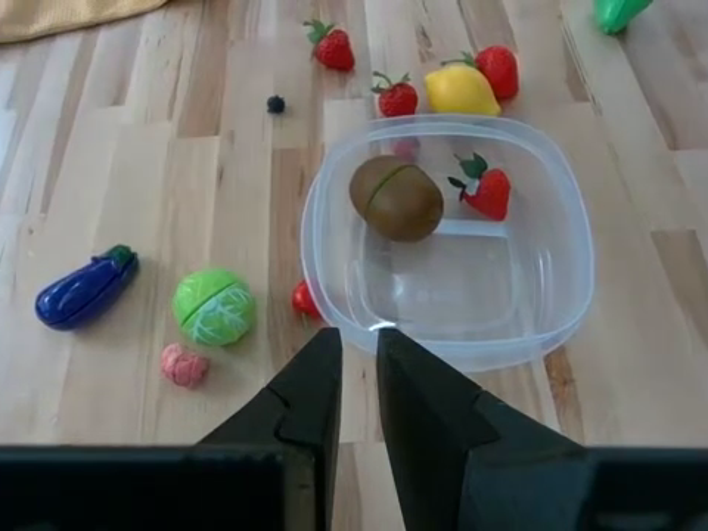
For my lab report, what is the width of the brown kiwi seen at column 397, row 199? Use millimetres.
68
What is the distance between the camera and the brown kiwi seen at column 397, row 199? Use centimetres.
31.4
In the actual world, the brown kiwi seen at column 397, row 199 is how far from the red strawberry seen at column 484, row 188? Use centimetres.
6.5
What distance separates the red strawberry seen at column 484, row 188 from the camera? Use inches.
12.9
